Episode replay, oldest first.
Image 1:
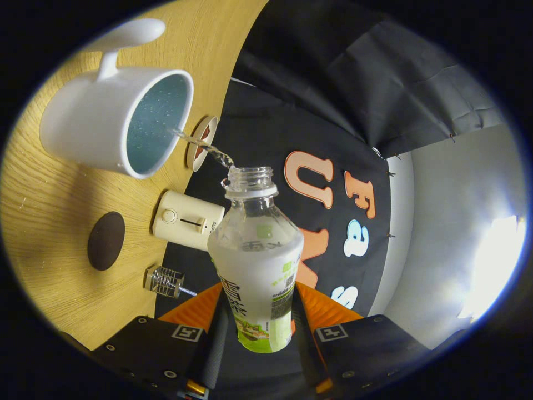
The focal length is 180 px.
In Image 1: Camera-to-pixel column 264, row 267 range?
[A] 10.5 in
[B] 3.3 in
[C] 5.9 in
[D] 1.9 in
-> B
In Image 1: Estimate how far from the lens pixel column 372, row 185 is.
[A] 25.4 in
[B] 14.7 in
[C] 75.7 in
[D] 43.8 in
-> D
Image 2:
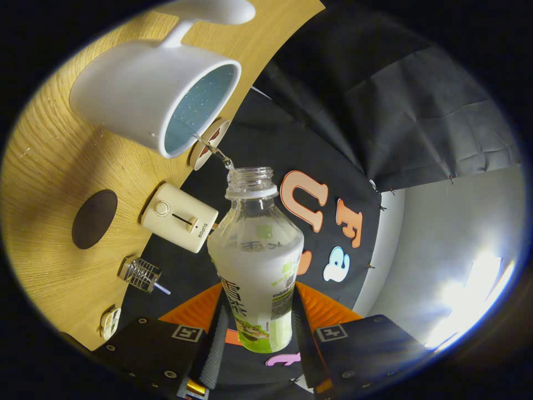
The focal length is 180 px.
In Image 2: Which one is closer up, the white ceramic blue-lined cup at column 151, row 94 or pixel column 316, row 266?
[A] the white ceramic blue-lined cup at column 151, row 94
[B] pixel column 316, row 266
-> A
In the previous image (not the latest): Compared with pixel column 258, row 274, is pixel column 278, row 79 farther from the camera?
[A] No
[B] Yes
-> B
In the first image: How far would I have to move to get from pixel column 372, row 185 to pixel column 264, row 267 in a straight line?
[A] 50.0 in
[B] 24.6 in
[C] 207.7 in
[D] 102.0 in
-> A
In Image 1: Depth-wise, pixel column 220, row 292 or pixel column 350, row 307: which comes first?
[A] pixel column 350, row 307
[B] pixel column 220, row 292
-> B
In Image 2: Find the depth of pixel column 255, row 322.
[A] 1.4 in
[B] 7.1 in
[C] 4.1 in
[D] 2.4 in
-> C
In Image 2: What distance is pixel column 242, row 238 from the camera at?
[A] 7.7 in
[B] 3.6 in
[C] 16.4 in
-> B
